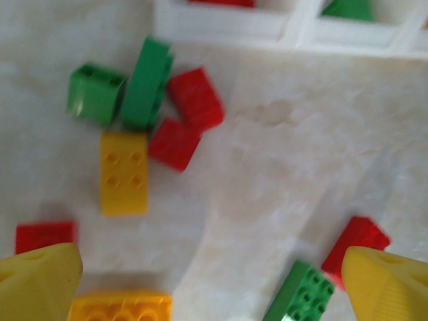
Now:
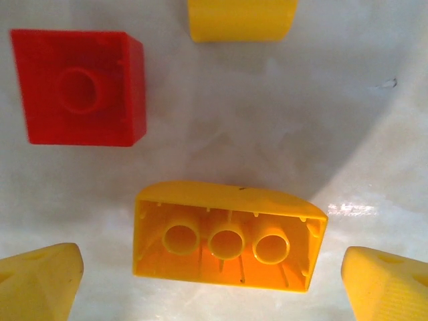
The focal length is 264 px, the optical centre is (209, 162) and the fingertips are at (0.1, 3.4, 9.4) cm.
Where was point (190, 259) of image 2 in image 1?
out of view
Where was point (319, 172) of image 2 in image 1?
[175, 275]
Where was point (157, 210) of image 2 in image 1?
[82, 310]
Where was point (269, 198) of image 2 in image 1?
[143, 294]
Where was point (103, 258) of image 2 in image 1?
out of view
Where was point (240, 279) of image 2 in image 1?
out of view
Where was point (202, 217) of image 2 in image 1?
[108, 311]
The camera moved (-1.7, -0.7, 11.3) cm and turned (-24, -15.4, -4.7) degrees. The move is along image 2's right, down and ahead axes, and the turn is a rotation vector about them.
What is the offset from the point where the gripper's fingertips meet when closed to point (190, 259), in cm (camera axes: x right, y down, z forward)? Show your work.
Same point in image 1: out of view, so can't triangulate
Estimated depth ~ 9.8 cm
Right of the camera = (x - centre x) * depth / focal length = (190 - 209) * 9.8 / 264 = -0.7 cm
Down from the camera = (y - centre y) * depth / focal length = (259 - 162) * 9.8 / 264 = 3.6 cm
Offset = (right, down, depth) - fingertips = (-0.7, 3.6, 9.8) - (0.1, 3.4, 9.4) = (-0.8, 0.2, 0.4) cm
Between the fingers? yes
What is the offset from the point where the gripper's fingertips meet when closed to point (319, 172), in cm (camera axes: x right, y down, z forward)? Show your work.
Same point in image 1: (175, 275)
Lens distortion: small
With the camera's turn undone = (175, 275) rotated by (24, 15.4, 4.7) degrees = (243, 158)
Parallax in x = 243 - 319 = -76 px
Pixels from centre = 243 - 209 = 34 px
Depth = (focal length * move right - pixels from centre * move ahead) / parallax = (264 * (-1.7) - 34 * 11.3) / (-76) = (-448.8 - 384.2) / (-76) = -833 / (-76) = 11.0 cm
Right of the camera = (x - centre x) * depth / focal length = (319 - 209) * 11.0 / 264 = 4.6 cm
Down from the camera = (y - centre y) * depth / focal length = (172 - 162) * 11.0 / 264 = 0.4 cm
Offset = (right, down, depth) - fingertips = (4.6, 0.4, 11.0) - (0.1, 3.4, 9.4) = (4.5, -3.0, 1.6) cm
Between the fingers? no
